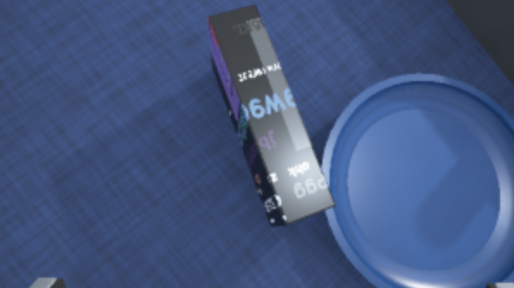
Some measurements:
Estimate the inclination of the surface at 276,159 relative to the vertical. 90 degrees
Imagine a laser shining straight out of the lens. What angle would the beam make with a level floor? 76 degrees
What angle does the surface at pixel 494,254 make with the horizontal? 23 degrees
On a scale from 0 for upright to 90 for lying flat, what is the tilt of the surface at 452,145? 90 degrees
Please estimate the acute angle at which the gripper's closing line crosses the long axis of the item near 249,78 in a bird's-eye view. 69 degrees
